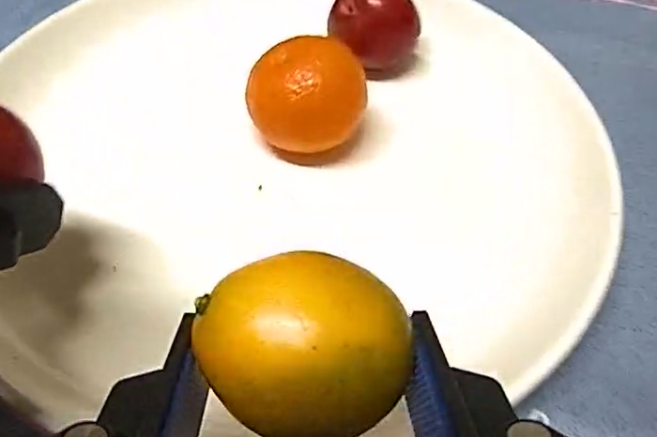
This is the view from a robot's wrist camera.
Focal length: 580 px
Operator: Would a finger opening of 1.9 cm be wide enough for the orange fruit at [304, 93]? (yes/no)
Robot: no
Operator: The yellow fruit at [298, 339] is fixed. To meet it, should the orange fruit at [304, 93] go farther from the camera or closer to the camera? Reply with one of those two words.
Robot: closer
Operator: Starting at the orange fruit at [304, 93] in the picture, would you move down or up to reach the yellow fruit at [298, 339]?
Robot: down
Operator: Check this for me: is the yellow fruit at [298, 339] narrower than 2 cm? (yes/no)
Robot: no
